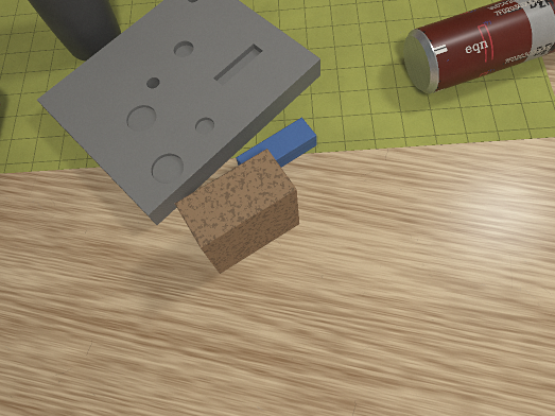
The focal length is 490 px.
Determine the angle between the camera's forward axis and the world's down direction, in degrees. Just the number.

21

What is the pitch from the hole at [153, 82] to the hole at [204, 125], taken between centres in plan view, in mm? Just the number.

64

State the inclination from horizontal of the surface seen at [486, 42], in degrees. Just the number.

36

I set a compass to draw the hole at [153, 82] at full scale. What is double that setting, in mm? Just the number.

11

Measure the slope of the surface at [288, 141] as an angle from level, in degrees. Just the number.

0

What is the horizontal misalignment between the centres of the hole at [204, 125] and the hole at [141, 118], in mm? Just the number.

54

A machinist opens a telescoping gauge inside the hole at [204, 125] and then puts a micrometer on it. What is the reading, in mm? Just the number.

16

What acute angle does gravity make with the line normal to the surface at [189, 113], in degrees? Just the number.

0

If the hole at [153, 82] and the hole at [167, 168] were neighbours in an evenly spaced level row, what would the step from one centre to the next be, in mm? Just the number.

83

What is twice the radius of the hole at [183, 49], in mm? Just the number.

18

